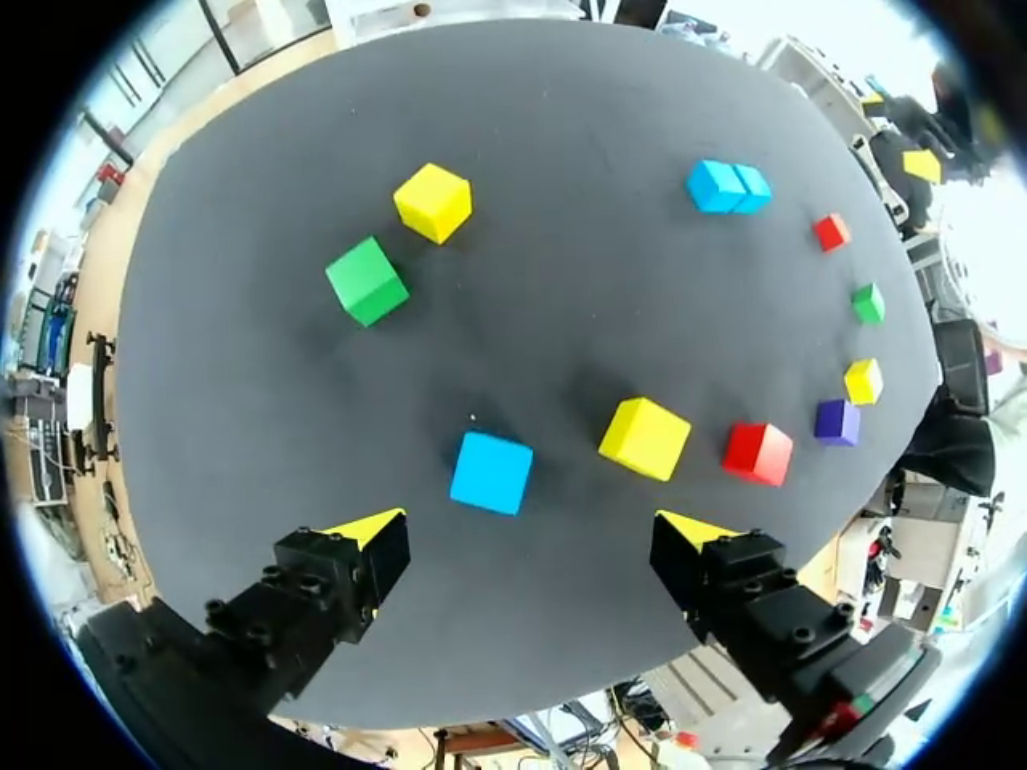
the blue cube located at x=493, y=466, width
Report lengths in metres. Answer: Best guess: 0.030 metres.
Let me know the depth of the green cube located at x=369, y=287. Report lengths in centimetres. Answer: Somewhere near 14.2 centimetres.
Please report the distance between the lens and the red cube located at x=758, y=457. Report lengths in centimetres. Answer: 15.3 centimetres or so.
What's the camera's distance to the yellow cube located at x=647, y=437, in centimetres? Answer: Looks like 14.6 centimetres.
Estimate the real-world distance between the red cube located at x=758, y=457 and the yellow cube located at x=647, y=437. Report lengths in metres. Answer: 0.074 metres or so.
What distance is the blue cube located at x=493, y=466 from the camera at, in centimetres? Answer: Looks like 13.7 centimetres.
